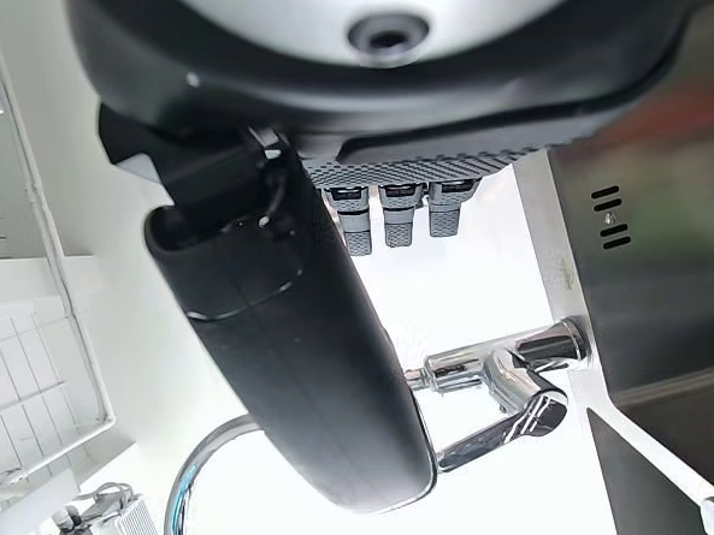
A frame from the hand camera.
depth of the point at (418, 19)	4.4 centimetres
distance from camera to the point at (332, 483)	8.8 centimetres
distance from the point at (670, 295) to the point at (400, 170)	26.5 centimetres
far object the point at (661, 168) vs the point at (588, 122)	the point at (661, 168)
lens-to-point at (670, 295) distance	25.7 centimetres
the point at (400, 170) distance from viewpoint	9.8 centimetres
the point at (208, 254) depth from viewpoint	5.6 centimetres
